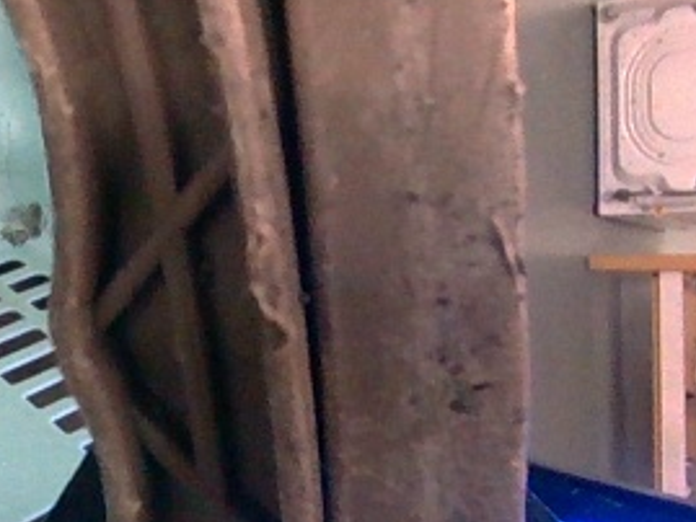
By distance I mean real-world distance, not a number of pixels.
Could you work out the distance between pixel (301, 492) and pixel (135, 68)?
3.1 cm
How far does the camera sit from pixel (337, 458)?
7.1 cm
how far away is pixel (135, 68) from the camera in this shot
7.1 cm
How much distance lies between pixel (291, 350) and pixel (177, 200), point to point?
1.4 cm
